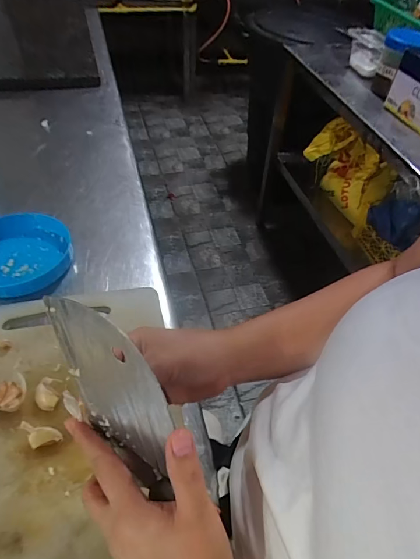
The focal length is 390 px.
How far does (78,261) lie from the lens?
1.837 feet

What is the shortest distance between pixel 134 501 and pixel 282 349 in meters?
0.165

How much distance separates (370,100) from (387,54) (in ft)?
0.421

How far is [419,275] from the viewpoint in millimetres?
220

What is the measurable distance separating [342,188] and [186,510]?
1463 mm

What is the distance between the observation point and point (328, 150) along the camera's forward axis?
4.631 ft

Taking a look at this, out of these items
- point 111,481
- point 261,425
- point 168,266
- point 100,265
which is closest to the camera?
point 111,481

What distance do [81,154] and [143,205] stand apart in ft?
0.629

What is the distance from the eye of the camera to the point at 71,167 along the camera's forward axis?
0.735 meters

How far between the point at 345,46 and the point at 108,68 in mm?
965

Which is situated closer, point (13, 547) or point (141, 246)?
point (13, 547)

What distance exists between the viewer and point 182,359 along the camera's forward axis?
0.951 ft

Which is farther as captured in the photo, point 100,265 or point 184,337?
point 100,265

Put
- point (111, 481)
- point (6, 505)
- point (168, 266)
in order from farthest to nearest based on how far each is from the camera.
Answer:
point (168, 266) → point (6, 505) → point (111, 481)

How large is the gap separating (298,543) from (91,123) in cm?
86.2

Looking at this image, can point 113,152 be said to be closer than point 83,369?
No

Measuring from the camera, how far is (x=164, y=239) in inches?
79.02

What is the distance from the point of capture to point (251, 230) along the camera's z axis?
215.9 centimetres

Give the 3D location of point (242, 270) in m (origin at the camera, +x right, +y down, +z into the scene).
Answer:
(0.159, -0.040, 1.892)

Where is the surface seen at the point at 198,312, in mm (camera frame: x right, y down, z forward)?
(-49, 151, 1711)

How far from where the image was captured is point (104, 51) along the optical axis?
1.154 metres

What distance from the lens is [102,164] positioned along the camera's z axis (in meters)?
0.738

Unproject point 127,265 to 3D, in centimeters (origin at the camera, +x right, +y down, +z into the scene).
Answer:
(-11.7, -1.8, 57.1)
